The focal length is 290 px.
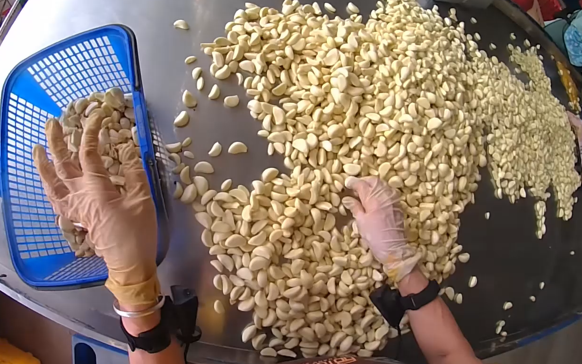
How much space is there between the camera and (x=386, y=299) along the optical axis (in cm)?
40.6

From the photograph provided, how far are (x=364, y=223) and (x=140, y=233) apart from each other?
0.320 meters

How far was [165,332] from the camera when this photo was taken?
0.269 m

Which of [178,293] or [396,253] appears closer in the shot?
[178,293]

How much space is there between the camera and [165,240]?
0.941 ft

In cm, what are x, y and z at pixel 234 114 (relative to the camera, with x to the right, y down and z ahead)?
(-9.9, -11.7, 49.3)

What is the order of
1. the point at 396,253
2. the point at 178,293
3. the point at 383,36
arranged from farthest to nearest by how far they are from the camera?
the point at 383,36
the point at 396,253
the point at 178,293

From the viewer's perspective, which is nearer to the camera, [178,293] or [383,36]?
[178,293]

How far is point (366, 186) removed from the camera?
1.456 ft

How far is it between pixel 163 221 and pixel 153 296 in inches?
3.24

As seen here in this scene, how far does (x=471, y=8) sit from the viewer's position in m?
0.728

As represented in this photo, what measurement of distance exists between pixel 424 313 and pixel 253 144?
394 millimetres

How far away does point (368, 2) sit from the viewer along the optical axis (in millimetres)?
623

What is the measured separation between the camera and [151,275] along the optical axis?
0.235 m

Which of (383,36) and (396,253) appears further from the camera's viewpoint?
(383,36)

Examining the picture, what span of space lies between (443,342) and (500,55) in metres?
0.950

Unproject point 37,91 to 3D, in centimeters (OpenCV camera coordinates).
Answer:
(-40.6, -14.1, 31.6)

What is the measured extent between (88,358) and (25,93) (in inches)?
48.85

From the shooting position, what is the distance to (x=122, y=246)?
21.8 cm

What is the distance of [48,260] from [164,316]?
0.687ft

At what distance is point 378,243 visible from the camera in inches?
16.14

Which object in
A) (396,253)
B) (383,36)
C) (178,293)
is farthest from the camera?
(383,36)

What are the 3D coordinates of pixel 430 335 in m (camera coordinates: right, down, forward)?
(0.214, 0.233, 0.360)
